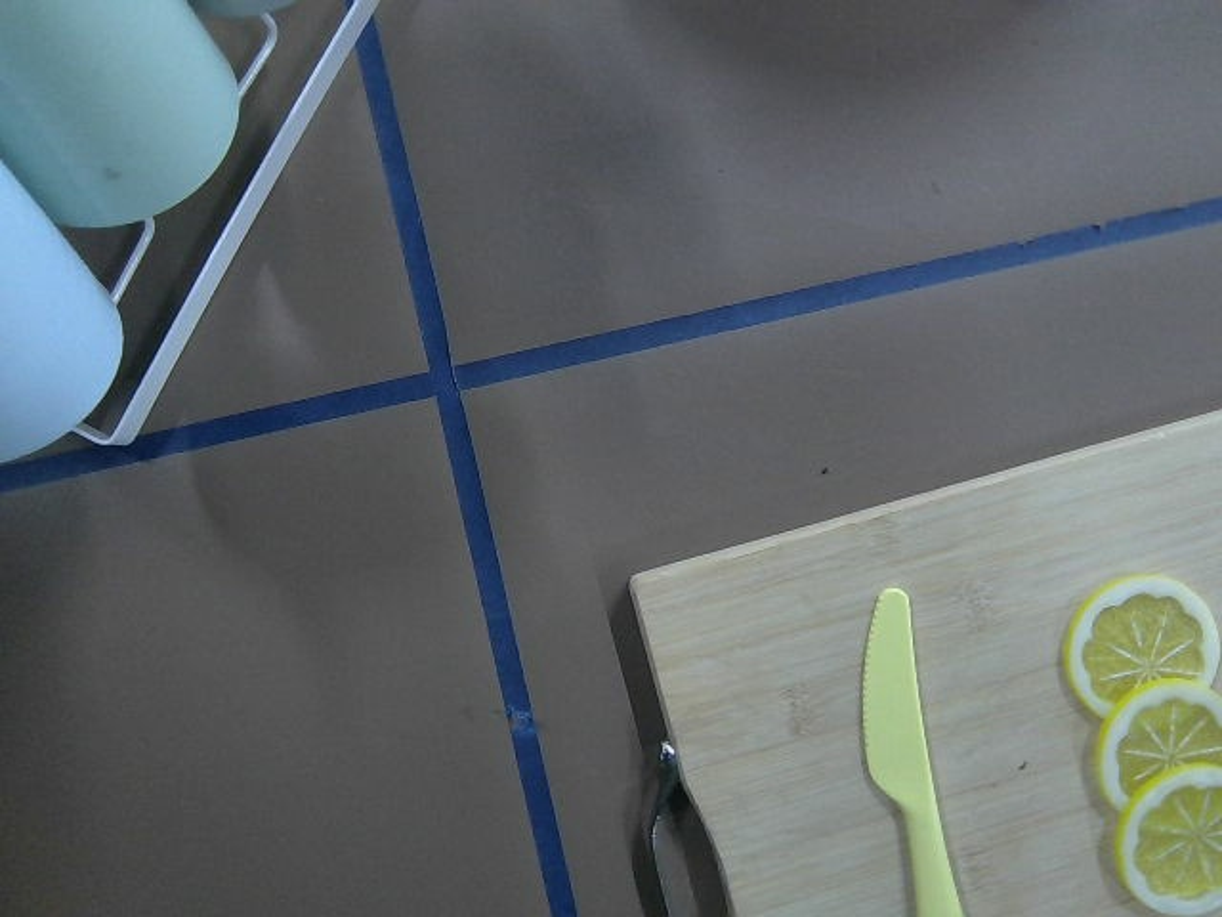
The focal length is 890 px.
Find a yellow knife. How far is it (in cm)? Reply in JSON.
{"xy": [898, 755], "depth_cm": 33.1}
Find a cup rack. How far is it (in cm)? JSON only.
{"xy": [146, 392], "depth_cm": 33.6}
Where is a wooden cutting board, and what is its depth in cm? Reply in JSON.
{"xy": [753, 629], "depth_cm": 33.2}
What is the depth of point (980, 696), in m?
0.334
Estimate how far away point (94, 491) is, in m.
0.338
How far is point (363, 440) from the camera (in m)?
0.342
